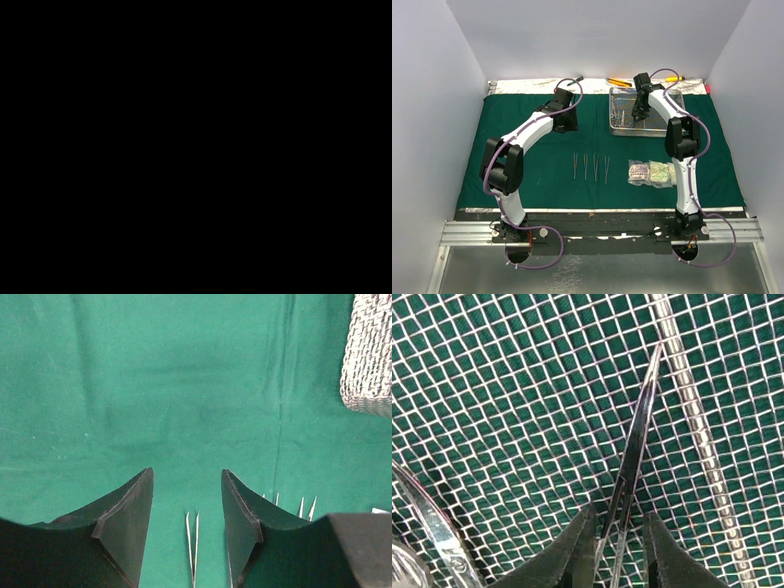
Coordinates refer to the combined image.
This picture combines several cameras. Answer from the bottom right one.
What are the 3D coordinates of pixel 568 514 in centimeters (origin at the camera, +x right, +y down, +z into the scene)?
(-0.7, 2.6, 15.3)

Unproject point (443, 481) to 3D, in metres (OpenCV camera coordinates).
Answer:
(-0.050, 0.014, 0.156)

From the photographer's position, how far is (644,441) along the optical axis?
5.36 inches

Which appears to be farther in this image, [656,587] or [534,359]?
[534,359]

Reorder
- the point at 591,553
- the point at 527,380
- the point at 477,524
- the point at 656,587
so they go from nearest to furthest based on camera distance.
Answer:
the point at 656,587, the point at 591,553, the point at 527,380, the point at 477,524

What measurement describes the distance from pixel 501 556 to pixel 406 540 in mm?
36

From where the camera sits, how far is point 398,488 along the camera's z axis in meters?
0.160

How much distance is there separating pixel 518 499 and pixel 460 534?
29 mm

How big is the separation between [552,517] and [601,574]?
0.030 m

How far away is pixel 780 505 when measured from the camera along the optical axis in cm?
13.7

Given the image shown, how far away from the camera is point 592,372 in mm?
132

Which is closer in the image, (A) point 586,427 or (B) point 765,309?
(B) point 765,309

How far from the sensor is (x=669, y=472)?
0.140 meters

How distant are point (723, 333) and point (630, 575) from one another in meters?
0.094

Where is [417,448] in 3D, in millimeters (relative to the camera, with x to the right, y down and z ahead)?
(-57, 3, 153)

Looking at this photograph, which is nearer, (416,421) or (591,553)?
(591,553)

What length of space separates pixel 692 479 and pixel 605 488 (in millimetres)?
30

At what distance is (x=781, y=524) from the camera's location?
0.141 m

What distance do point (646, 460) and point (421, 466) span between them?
0.078m

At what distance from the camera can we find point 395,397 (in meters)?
0.147

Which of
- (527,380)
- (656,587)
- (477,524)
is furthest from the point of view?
(477,524)

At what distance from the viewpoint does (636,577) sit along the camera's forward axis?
159 millimetres

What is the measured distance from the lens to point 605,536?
0.500 feet
